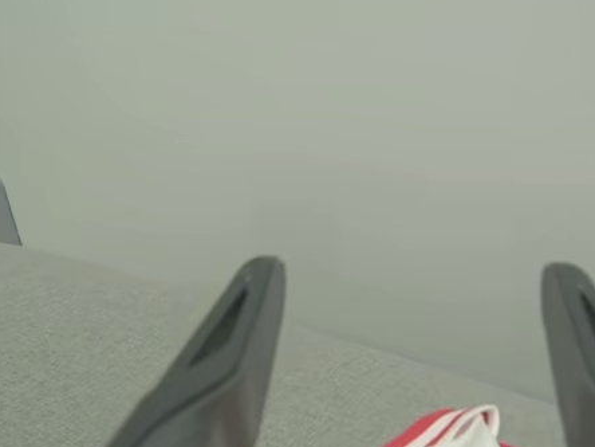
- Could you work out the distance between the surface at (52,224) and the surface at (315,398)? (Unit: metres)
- Approximately 0.786 metres
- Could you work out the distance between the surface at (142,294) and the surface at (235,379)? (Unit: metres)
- Approximately 0.426 metres
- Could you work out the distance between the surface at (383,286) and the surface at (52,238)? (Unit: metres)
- Approximately 0.578 metres
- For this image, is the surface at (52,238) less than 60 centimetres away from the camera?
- No
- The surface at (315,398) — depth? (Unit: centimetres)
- Approximately 36.1 centimetres
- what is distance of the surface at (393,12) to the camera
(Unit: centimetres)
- Approximately 57.7 centimetres
